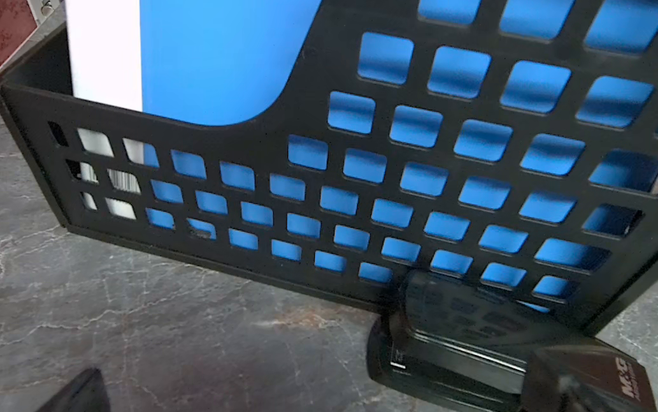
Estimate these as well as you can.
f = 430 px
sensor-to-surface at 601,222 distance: 5.9 in
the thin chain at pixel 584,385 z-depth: not found
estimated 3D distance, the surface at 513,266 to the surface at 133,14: 6.8 in
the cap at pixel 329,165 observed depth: not in frame
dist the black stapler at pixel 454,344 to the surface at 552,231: 2.0 in
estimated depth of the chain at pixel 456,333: not visible
